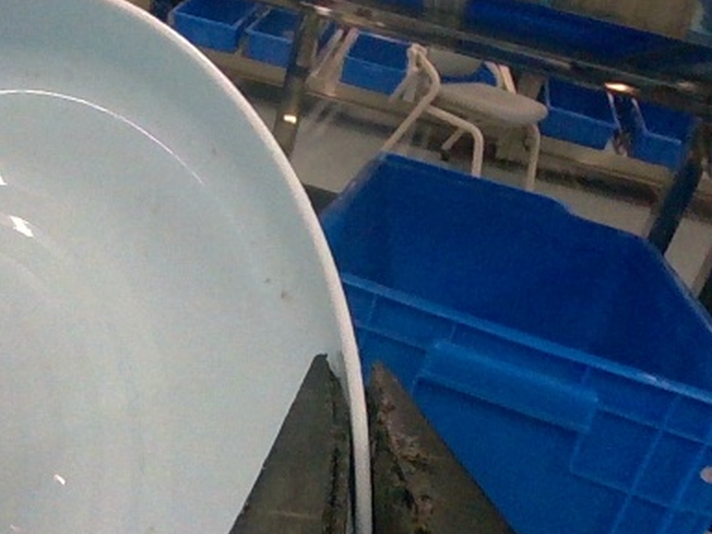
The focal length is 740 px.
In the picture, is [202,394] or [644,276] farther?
[644,276]

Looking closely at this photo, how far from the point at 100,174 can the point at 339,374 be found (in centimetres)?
6.1

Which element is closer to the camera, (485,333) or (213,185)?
(213,185)

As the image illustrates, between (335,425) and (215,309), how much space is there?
0.039 m

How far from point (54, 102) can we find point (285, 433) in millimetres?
82

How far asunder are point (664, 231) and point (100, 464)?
1.237 metres

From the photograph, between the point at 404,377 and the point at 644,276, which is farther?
the point at 644,276

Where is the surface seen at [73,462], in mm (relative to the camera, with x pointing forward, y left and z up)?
(117, 45, -32)

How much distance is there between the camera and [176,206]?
0.119 m

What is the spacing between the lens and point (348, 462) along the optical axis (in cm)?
8.4

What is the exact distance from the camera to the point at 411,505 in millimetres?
75

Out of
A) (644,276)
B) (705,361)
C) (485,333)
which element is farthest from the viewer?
(644,276)

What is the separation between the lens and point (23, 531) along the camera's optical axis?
0.115 m

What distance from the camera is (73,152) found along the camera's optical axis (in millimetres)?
127

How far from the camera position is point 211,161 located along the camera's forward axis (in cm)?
11.4

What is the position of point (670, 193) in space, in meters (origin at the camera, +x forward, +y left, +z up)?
(1.214, -0.489, 0.118)

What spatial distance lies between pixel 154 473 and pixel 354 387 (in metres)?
0.043

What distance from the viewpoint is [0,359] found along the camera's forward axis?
123 mm

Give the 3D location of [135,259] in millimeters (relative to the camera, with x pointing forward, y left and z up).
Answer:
(122, 37, 1)

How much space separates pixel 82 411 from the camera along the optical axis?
0.119 m

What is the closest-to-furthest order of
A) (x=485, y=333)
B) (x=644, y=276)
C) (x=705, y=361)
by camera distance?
(x=485, y=333), (x=705, y=361), (x=644, y=276)

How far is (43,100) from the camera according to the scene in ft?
0.423
